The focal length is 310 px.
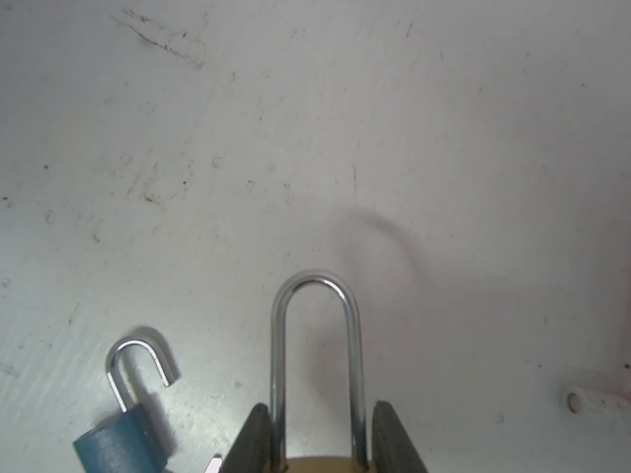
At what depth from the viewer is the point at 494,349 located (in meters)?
0.113

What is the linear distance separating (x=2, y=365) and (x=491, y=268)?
19.5 centimetres

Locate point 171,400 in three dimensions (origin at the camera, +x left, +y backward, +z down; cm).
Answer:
(5.6, -11.5, 6.1)

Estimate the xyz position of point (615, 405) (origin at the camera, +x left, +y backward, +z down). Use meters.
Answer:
(-0.109, -0.106, 0.057)

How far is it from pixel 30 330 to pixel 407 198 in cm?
15.6

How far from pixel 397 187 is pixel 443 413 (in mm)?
83

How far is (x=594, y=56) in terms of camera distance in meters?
0.121

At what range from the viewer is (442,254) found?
0.382 feet

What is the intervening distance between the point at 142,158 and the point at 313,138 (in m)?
0.068

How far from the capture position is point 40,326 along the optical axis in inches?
4.64

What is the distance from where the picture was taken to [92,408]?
0.379 feet

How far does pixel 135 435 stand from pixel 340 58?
0.155 metres

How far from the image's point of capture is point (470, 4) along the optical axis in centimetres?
12.4

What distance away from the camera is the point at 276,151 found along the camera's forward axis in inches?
4.75

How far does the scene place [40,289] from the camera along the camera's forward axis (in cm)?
11.9

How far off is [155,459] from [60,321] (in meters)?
0.062

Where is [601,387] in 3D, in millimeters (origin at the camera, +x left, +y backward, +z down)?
(-108, -111, 54)

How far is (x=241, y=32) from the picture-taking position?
0.409 ft

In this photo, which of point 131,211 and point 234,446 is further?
point 131,211

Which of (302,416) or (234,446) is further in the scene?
(302,416)
